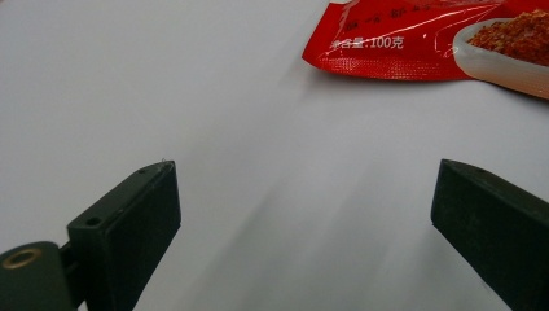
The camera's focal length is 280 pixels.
the spot at (500, 117) distance from lens (inches) = 5.2
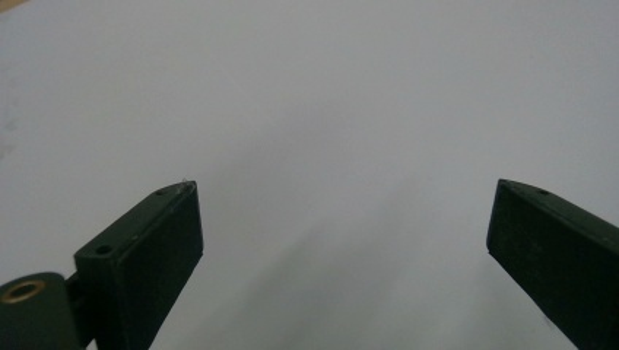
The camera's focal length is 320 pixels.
the spot at (260, 220) distance from lens (inches) = 5.9
